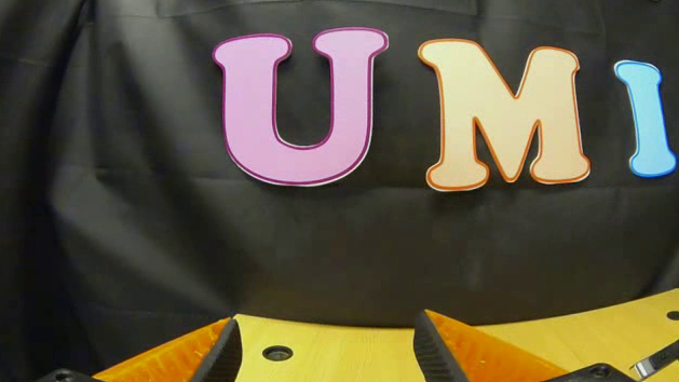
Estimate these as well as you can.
Measured from the camera, the point at <133, 213> is 59.9 centimetres away.
The z-distance from the camera to the point at <159, 38> is 55.2 centimetres.
The segment joining the point at <529, 158> and the point at <572, 217> has a length of 16.3 centimetres.
